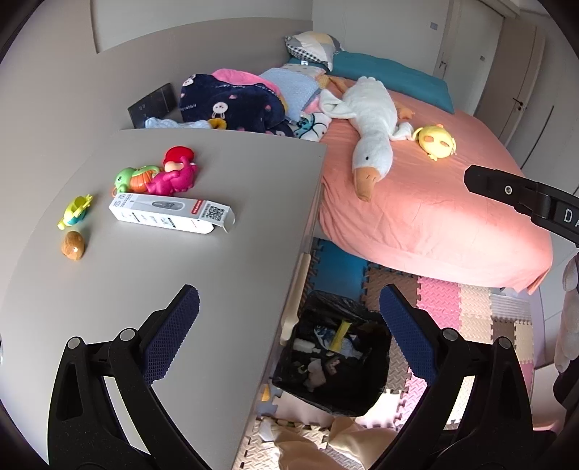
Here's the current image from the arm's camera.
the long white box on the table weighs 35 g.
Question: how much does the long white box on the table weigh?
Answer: the long white box weighs 35 g.

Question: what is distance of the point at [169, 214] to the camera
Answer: roughly 20.6 centimetres

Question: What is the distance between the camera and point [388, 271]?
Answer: roughly 102.1 centimetres

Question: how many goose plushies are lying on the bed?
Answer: just one

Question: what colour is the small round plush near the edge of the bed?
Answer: yellow

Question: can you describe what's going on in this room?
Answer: it's a bedroom with a grey table on the left holding a few small toys, a long white box and a pile of clothes at the far end. behind it is a bed with pink bedding and plush toys, and a bin with a black liner sits on the patterned floor mats. black gripper parts show at the edges of the view.

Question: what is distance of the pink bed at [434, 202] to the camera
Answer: roughly 69.3 centimetres

